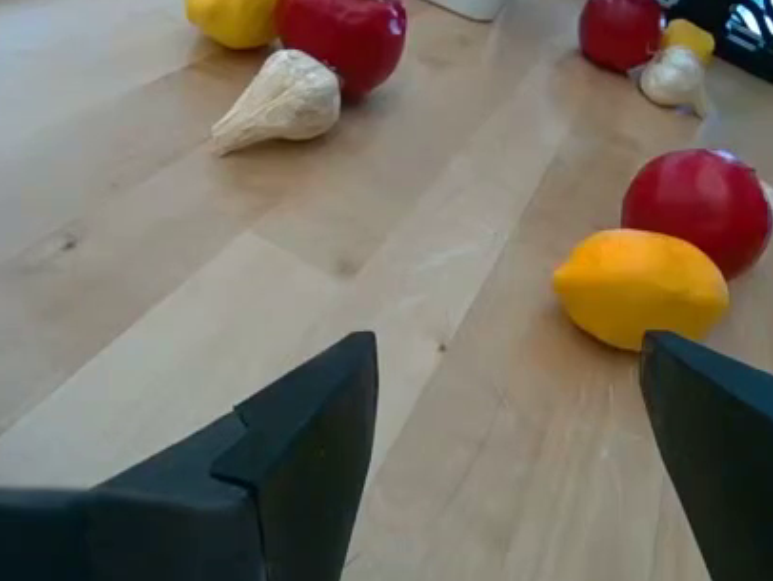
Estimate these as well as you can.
- the red tomato near (x=623, y=14) above/below tool axis (wrist cam) (metres): up by 0.073
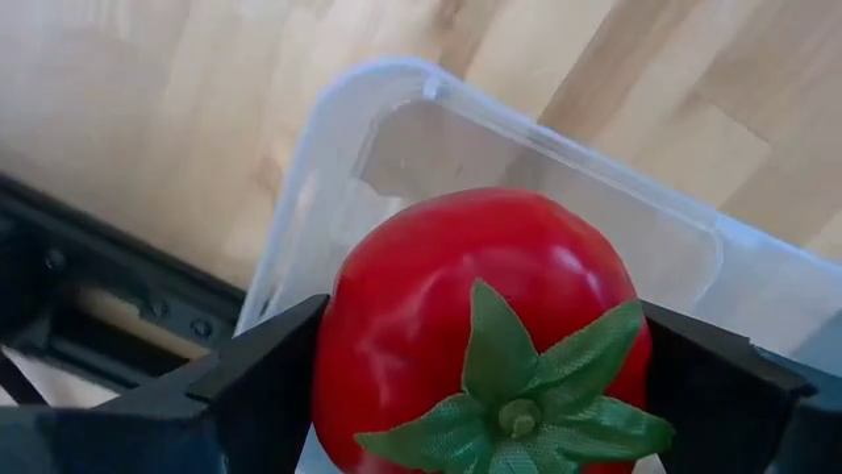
- the red tomato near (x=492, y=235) above/below tool axis (wrist cam) (metres): up by 0.030
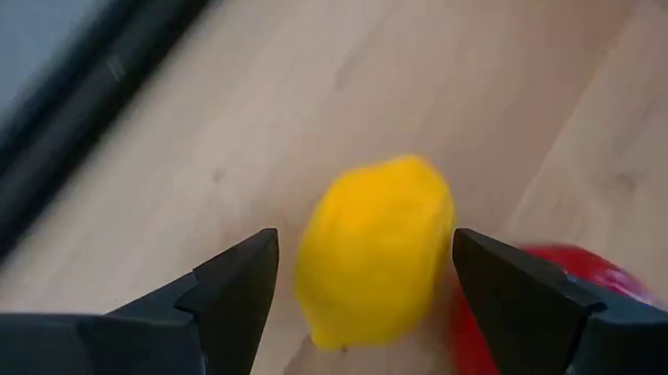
- the yellow lemon above/below tool axis (wrist cam) (metres): up by 0.007
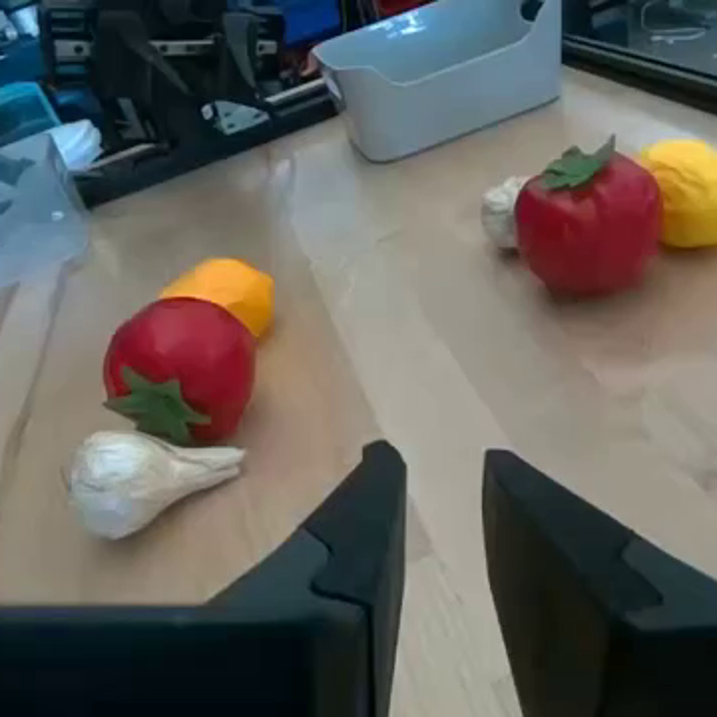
- the garlic bulb near (x=136, y=475) above/below tool axis (wrist cam) (metres): down by 0.077
